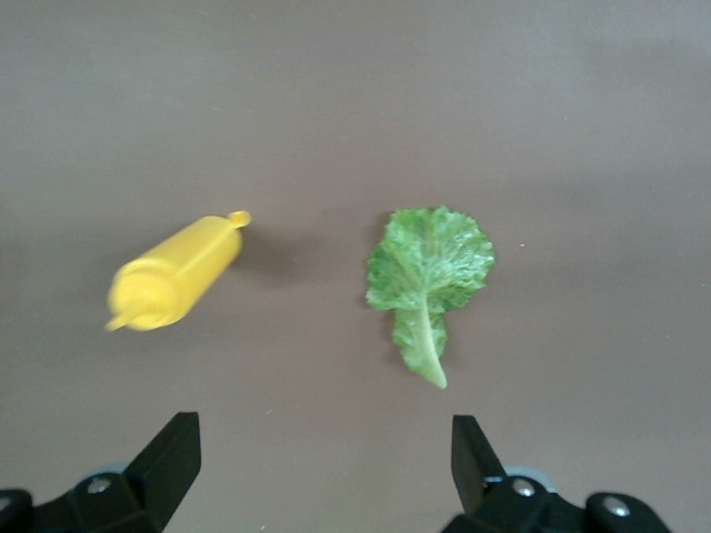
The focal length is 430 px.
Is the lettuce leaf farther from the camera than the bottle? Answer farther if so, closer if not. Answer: farther
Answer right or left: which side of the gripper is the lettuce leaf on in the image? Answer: right
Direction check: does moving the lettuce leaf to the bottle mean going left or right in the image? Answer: left
